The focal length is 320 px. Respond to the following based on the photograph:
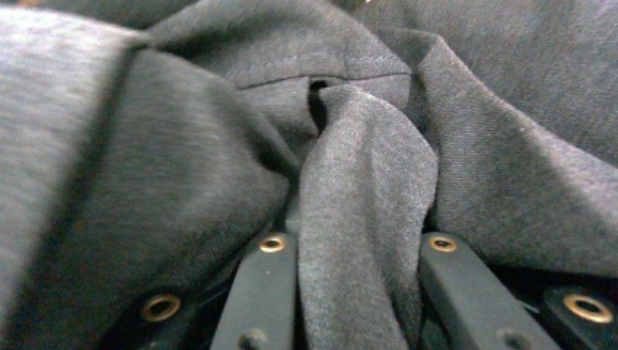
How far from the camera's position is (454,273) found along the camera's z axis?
65 millimetres

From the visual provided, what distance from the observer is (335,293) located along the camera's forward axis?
0.062 metres

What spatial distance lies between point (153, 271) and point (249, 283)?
0.073 ft

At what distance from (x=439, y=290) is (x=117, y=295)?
0.066 m

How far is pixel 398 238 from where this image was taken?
7.6cm

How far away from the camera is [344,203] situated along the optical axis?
2.80 inches

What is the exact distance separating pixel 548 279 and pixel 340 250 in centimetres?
4.9

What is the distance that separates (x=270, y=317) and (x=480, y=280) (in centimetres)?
4.1

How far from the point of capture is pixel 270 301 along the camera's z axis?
59 mm

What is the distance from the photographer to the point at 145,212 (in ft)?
0.225

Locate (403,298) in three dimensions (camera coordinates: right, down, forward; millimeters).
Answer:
(21, 28, 71)

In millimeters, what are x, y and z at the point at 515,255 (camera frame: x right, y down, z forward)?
(49, 19, 74)

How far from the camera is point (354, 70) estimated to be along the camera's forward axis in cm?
9.9

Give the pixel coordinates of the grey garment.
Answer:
[363,183]

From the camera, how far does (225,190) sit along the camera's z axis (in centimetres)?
7.4
